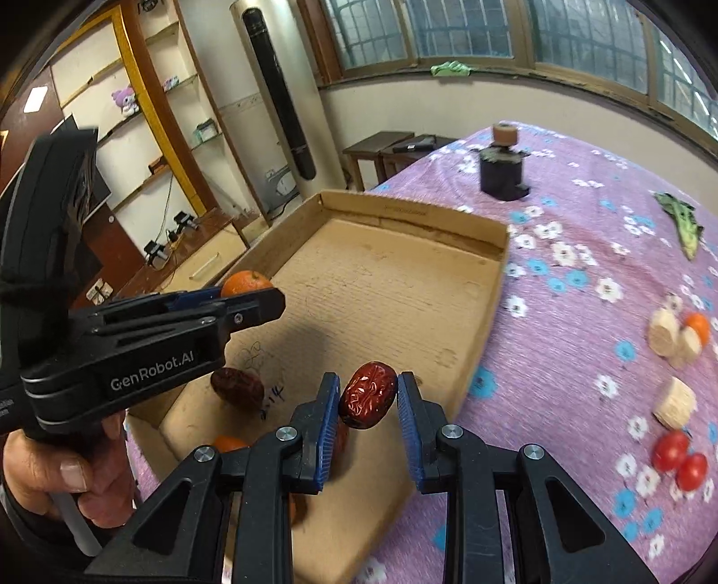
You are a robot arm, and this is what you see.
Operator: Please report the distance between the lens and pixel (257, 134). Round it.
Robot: About 155 cm from the camera.
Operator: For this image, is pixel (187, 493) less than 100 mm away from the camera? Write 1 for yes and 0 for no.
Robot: 1
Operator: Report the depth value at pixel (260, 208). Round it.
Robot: 181 cm from the camera.
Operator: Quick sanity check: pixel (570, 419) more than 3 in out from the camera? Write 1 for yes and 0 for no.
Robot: 1
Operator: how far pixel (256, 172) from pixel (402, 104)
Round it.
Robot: I'd say 112 cm.
